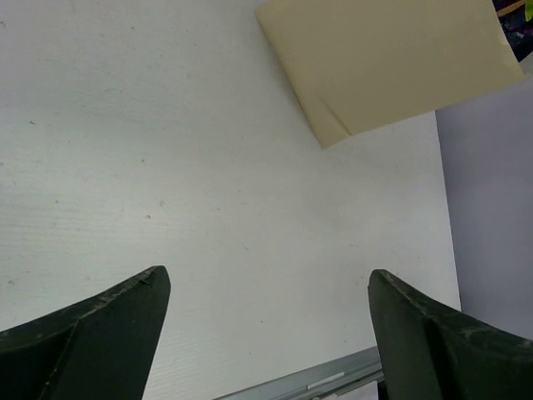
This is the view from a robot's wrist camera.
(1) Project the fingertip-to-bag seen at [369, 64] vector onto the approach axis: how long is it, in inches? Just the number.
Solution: 13.9
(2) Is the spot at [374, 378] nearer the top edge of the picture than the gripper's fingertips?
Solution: no
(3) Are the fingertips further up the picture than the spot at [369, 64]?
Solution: no
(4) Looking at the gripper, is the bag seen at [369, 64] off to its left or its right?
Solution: right
